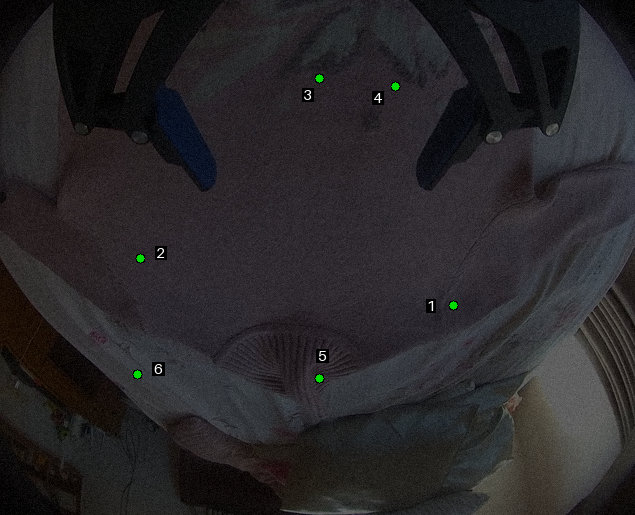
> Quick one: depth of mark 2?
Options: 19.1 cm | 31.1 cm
19.1 cm
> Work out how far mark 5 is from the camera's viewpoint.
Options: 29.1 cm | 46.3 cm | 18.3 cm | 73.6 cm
29.1 cm
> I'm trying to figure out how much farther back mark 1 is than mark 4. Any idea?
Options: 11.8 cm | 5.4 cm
11.8 cm
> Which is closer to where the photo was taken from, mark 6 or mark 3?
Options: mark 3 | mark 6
mark 3
